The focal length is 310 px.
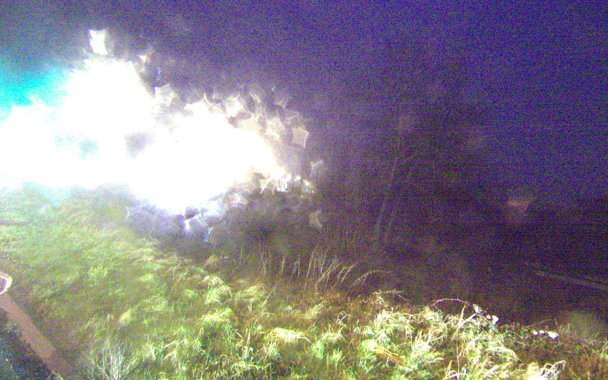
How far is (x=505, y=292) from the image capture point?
21.8 metres

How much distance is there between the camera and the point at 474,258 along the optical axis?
37163 millimetres

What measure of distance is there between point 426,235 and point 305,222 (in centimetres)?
1193

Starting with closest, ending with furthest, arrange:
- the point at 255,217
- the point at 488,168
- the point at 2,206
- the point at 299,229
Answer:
1. the point at 2,206
2. the point at 488,168
3. the point at 255,217
4. the point at 299,229

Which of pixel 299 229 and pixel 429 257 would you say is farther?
pixel 299 229

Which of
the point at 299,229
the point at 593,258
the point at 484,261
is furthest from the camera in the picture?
the point at 593,258

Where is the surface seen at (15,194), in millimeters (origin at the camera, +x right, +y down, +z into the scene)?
(-9853, -133, 10623)

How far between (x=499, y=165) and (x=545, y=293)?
33.9 ft

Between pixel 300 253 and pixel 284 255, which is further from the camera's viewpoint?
pixel 300 253

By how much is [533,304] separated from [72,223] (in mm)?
26738

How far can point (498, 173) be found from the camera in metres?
21.2

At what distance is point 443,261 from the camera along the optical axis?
28123 mm

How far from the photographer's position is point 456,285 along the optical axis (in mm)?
20958

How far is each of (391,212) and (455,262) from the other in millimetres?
9772

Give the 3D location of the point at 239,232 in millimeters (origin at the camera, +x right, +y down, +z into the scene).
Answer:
(-6184, 3046, 29389)

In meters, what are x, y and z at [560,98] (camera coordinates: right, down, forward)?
(1.12, -0.42, 1.38)

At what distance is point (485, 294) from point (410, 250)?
19.7 feet

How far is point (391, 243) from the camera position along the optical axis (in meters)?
26.0

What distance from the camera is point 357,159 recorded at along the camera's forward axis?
4034cm

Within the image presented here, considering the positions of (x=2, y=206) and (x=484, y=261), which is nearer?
(x=2, y=206)

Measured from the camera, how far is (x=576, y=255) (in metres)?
61.4

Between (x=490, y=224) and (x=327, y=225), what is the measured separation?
6099 cm

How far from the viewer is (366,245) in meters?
27.5
